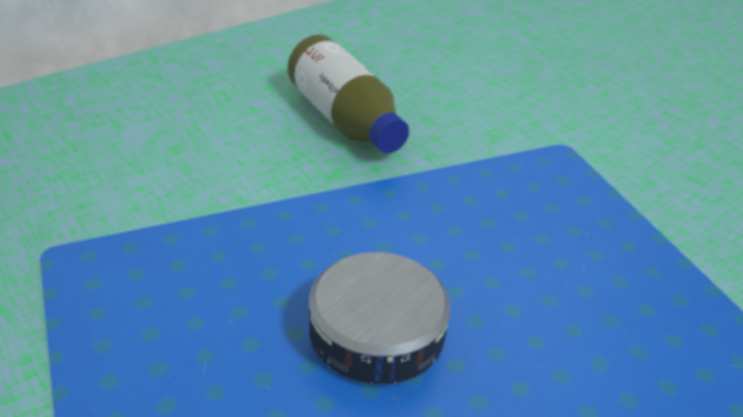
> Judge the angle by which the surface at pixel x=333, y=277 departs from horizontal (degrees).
Approximately 1 deg.
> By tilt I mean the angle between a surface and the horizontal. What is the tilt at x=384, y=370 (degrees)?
Approximately 90 deg.
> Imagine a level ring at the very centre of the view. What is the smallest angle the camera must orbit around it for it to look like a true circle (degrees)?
Approximately 51 deg.
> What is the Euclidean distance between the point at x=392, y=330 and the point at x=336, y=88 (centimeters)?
Approximately 26 centimetres.
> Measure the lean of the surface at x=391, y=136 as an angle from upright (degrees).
Approximately 0 deg.
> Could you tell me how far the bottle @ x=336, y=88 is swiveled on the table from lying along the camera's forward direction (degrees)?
Approximately 34 deg.
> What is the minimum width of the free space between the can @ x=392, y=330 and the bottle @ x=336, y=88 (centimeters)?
Approximately 14 centimetres.
